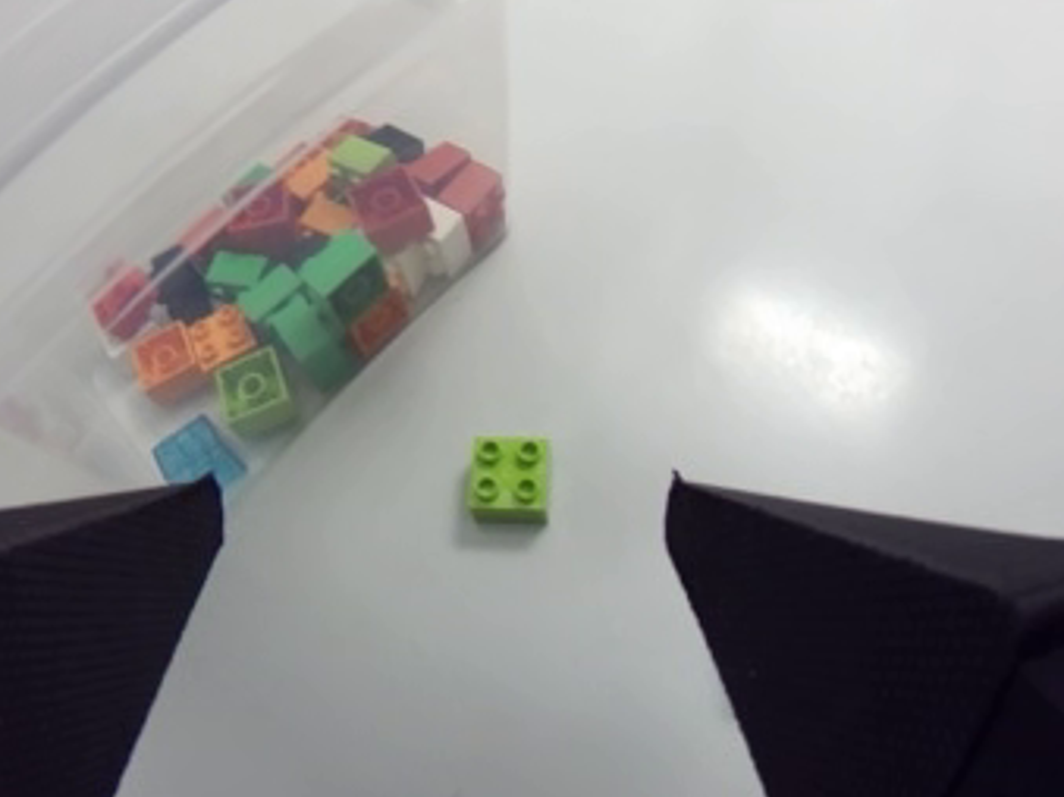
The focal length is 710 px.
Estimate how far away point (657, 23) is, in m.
0.46
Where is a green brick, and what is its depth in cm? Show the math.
Location: (510, 459)
Endpoints: (505, 519), (510, 437)
Apparent size = sqrt((510 - 505)^2 + (519 - 437)^2) = 82 px
Physical size ≈ 3.4 cm
Distance from the camera = focal length * physical size / apparent size = 710 * 3.4 / 82 = 29.4 cm
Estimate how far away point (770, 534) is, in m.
0.08
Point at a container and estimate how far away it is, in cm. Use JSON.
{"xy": [174, 214], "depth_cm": 18.8}
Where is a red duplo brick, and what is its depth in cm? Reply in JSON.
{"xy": [390, 208], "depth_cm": 28.8}
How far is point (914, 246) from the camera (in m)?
0.32
